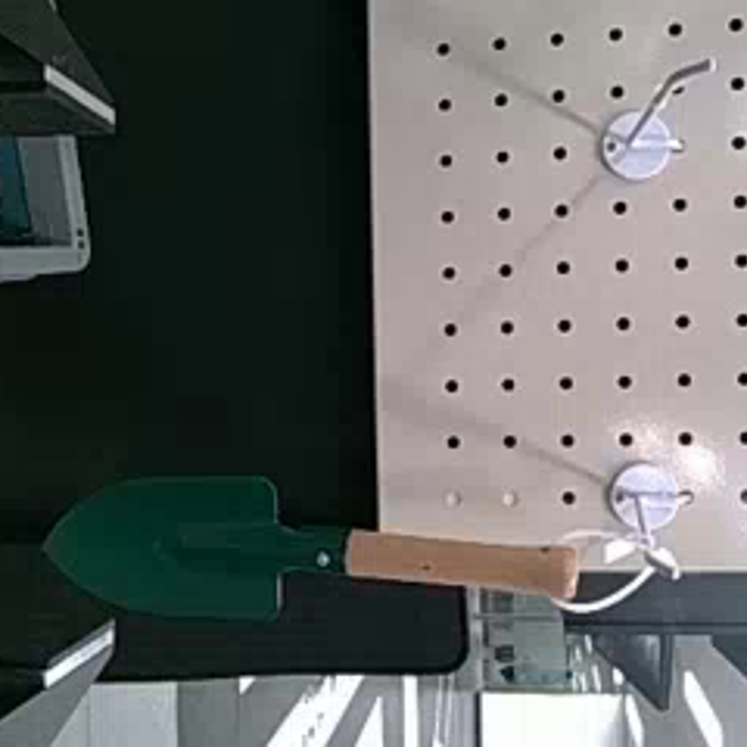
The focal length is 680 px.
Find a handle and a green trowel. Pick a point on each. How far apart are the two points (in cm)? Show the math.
Handle: at (387, 555), depth ≈ 26.2 cm
Green trowel: at (175, 546), depth ≈ 27.5 cm
Offset in the image plane ≈ 8.8 cm
Depth offset = 27.5 - 26.2 = 1.3 cm
Distance = √(offset in the image plane² + depth offset²) = √(8.8² + 1.3²) = 8.9 cm
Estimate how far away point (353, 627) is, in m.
0.390
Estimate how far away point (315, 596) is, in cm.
38.7
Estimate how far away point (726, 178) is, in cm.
32.8
